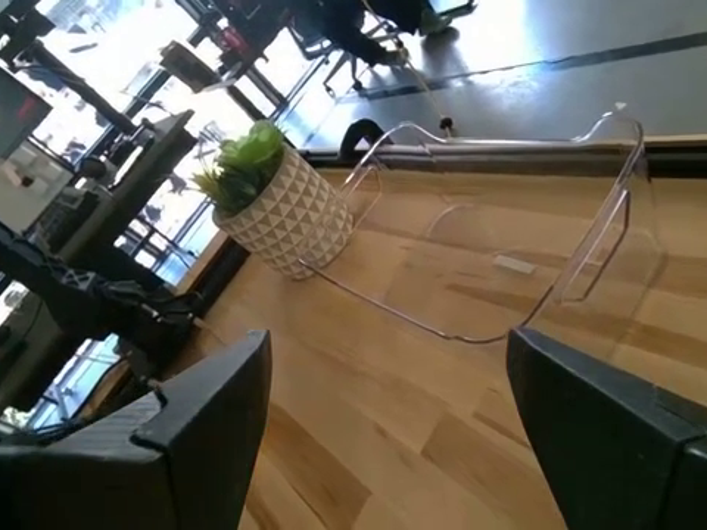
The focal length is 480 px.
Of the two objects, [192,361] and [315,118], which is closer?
[192,361]

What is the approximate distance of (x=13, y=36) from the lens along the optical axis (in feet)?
3.94

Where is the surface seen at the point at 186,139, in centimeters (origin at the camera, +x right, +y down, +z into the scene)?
(-37.7, -28.4, 106.8)

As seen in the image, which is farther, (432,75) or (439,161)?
(432,75)

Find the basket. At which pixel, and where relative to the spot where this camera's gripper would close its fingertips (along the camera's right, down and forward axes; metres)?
(517, 251), offset (0.133, -0.031, 0.306)

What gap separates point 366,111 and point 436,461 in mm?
2965

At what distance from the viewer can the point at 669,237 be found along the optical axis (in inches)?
13.14

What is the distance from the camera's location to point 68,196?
3.832 feet

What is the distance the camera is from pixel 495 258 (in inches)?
16.80

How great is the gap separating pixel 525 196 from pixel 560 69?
1.89m

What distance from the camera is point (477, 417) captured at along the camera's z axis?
34.6 centimetres

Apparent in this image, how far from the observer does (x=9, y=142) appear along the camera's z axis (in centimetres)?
108.6

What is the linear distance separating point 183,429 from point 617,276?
35.1 centimetres

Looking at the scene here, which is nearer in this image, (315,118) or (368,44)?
(368,44)

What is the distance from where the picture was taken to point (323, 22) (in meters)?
2.91

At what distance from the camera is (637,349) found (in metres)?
0.30

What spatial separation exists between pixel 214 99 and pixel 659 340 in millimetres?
2717

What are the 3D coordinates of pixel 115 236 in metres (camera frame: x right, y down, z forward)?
(-0.511, -0.062, 1.013)
